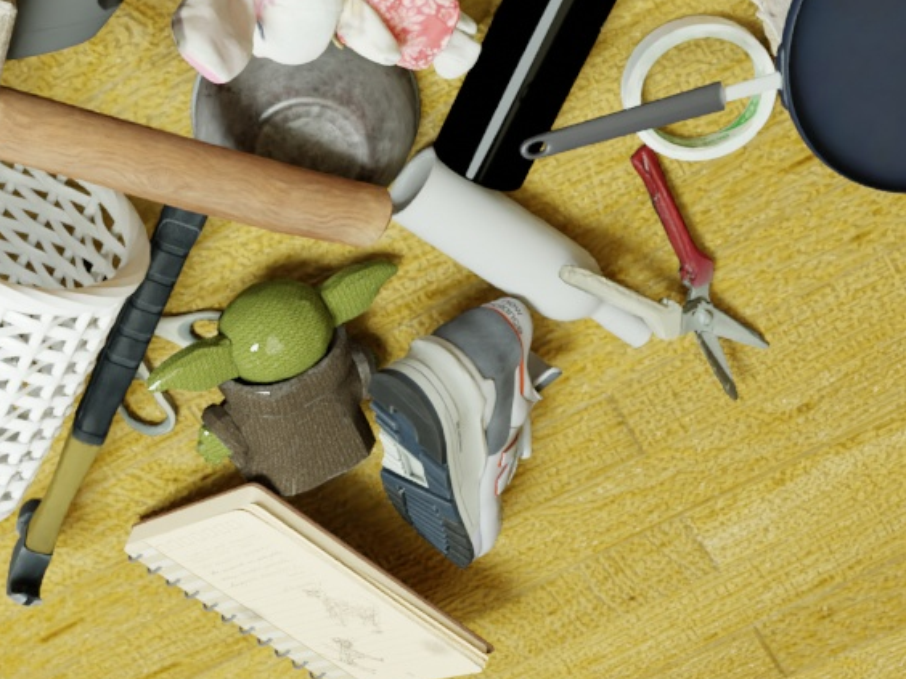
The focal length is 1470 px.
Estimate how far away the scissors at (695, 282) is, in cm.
96.1
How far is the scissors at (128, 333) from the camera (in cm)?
99.2
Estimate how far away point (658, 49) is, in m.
0.915
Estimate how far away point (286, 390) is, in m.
0.928
